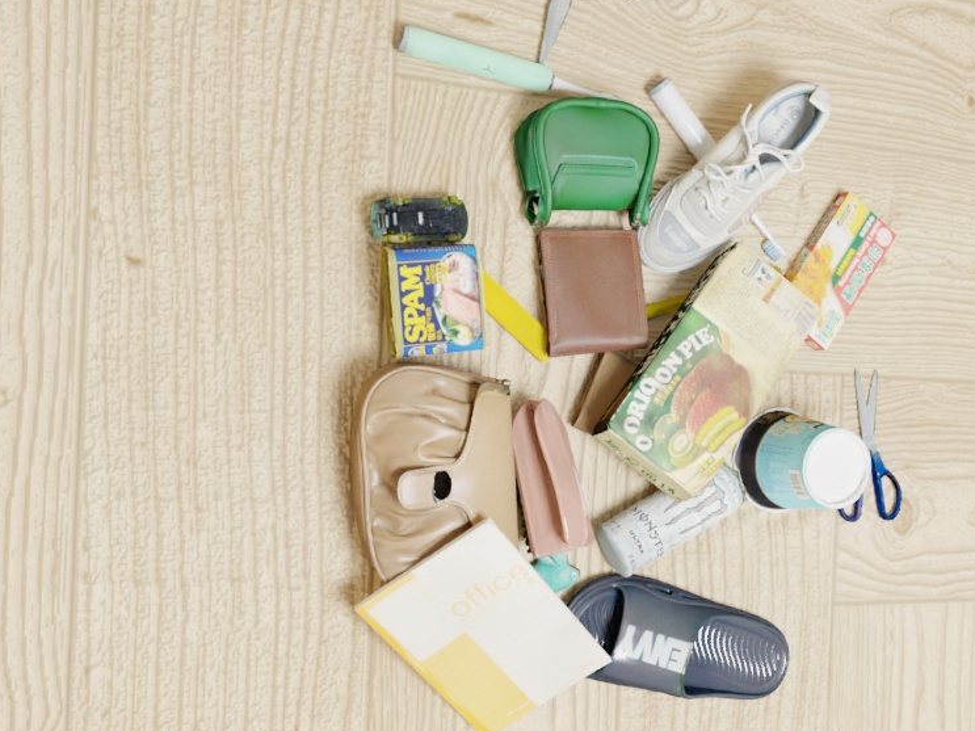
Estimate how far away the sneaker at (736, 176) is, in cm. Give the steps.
Opposite edges: (667, 78), (667, 274)
Actual span across the view ≈ 19.0 cm
Apparent span = 274 − 78 = 196 px
Focal length ≈ 1200 px
Depth = focal length × actual span / apparent span = 1200 × 19.0 / 196 = 116.3 cm
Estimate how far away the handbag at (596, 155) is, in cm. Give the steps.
Opposite edges: (514, 153), (658, 153)
Actual span across the view ≈ 13.7 cm
Apparent span = 658 − 514 = 144 px
Depth = focal length × actual span / apparent span = 1200 × 13.7 / 144 = 114.2 cm
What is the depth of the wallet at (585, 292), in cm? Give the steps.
Opposite edges: (590, 229), (590, 353)
Actual span across the view ≈ 12.0 cm
Apparent span = 353 − 229 = 124 px
Depth = focal length × actual span / apparent span = 1200 × 12.0 / 124 = 116.1 cm
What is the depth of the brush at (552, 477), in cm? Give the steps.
Opposite edges: (534, 401), (562, 552)
Actual span across the view ≈ 14.4 cm
Apparent span = √((562 − 534)² + (552 − 401)²) = 154 px
Depth = focal length × actual span / apparent span = 1200 × 14.4 / 154 = 112.2 cm
